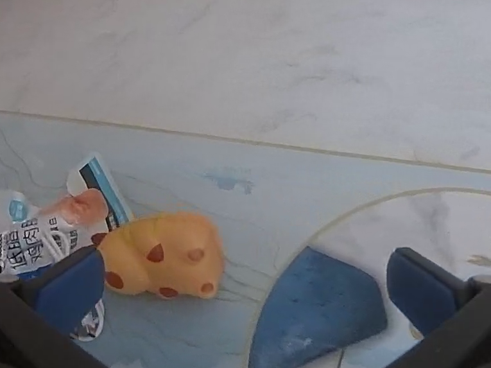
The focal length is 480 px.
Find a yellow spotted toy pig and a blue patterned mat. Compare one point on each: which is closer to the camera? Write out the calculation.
Yellow spotted toy pig: pixel (166, 255), depth ≈ 24.3 cm
Blue patterned mat: pixel (15, 139), depth ≈ 39.2 cm
Compare the depths: 24.3 < 39.2
Answer: yellow spotted toy pig
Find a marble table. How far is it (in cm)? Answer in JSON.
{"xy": [323, 62], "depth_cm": 42.6}
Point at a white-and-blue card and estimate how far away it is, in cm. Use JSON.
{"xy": [99, 181], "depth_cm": 31.7}
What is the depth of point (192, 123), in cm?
38.2
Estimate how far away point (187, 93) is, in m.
0.41
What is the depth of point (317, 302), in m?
0.26
